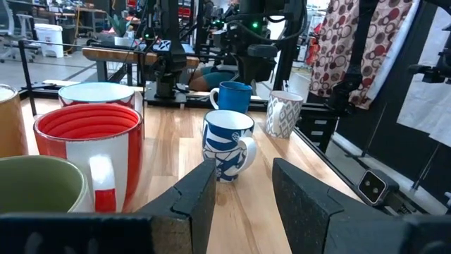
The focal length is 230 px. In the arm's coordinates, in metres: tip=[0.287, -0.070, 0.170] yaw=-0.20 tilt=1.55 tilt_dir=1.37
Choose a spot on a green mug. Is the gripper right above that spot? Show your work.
Green mug: at (43, 180)
Where the gripper would land: below the image
Gap right in the image ~ -0.145 m
Gap up in the image ~ 0.051 m
Image right, in the arm's axes = (cos(yaw), sin(yaw)) = (cos(-0.20), sin(-0.20)) = (0.980, -0.199)
Image up, in the arm's axes = (-sin(yaw), cos(yaw)) = (0.199, 0.980)
Move = gap right * image right + gap up * image up = -0.145 * (0.980, -0.199) + 0.051 * (0.199, 0.980) = (-0.132, 0.079) m
Goal = tip + move = (0.287, -0.070) + (-0.132, 0.079) = (0.155, 0.009) m
Length of the move = sqrt((-0.132)**2 + 0.079**2) = 0.154 m
Lined up (within 0.02 m)? 0.154 >= 0.02, so no
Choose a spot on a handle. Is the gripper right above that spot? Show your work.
Handle: at (101, 164)
Where the gripper would land: below the image
Gap right in the image ~ -0.104 m
Gap up in the image ~ 0.059 m
Image right, in the arm's axes = (cos(yaw), sin(yaw)) = (cos(-0.20), sin(-0.20)) = (0.980, -0.199)
Image up, in the arm's axes = (-sin(yaw), cos(yaw)) = (0.199, 0.980)
Move = gap right * image right + gap up * image up = -0.104 * (0.980, -0.199) + 0.059 * (0.199, 0.980) = (-0.090, 0.079) m
Goal = tip + move = (0.287, -0.070) + (-0.090, 0.079) = (0.197, 0.009) m
Length of the move = sqrt((-0.090)**2 + 0.079**2) = 0.120 m
Lined up (within 0.02 m)? 0.120 >= 0.02, so no
